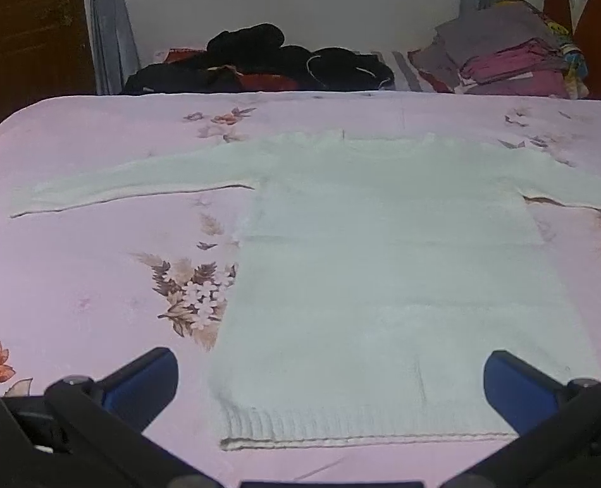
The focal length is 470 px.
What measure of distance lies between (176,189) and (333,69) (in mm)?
1149

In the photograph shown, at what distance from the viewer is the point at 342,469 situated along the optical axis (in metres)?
0.33

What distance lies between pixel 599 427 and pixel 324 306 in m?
0.40

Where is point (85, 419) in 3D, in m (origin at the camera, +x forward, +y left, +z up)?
(0.080, 0.042, -0.034)

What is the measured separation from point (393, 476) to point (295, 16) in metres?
2.26

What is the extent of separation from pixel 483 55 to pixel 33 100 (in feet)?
7.83

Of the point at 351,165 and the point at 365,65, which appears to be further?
the point at 365,65

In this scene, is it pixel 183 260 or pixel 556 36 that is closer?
pixel 183 260

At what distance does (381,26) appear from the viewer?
217.0cm

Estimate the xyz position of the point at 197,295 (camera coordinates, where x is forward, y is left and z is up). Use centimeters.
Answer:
(48.9, 11.0, -5.4)

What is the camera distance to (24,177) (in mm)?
706

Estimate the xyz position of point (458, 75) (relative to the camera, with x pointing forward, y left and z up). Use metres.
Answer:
(1.701, -0.617, 0.668)

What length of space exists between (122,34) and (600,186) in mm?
2230

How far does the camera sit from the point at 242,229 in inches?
22.83

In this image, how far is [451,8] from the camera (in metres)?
2.09

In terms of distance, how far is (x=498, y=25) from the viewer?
1718 millimetres

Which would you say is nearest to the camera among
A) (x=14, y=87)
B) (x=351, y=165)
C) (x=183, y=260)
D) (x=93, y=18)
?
(x=183, y=260)

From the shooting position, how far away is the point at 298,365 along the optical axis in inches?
16.22

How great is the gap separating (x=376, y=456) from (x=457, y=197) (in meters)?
0.40

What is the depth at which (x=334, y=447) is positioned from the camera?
0.35m

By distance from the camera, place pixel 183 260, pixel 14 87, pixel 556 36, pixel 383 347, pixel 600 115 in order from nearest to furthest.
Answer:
pixel 383 347 < pixel 183 260 < pixel 600 115 < pixel 556 36 < pixel 14 87

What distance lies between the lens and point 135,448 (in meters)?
0.07
